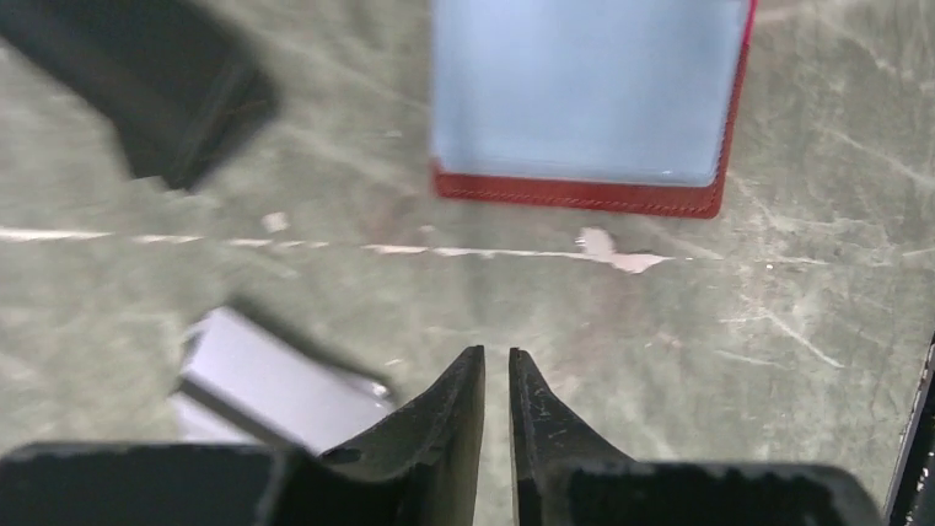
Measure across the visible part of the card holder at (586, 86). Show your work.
True span ≈ 10.4 cm
Edge pixels: (433, 104), (735, 108)
Span in the image = √((735 - 433)² + (108 - 104)²) = 302 px
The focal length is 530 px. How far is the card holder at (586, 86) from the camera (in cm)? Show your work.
Depth = focal length × true span / span in the image = 530 × 10.4 / 302 = 18.3 cm
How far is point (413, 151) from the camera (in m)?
0.20
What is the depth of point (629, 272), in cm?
20.2
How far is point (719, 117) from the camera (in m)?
0.18
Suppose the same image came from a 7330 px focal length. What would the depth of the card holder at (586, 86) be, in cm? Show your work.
Depth = focal length × true span / span in the image = 7330 × 10.4 / 302 = 252.4 cm
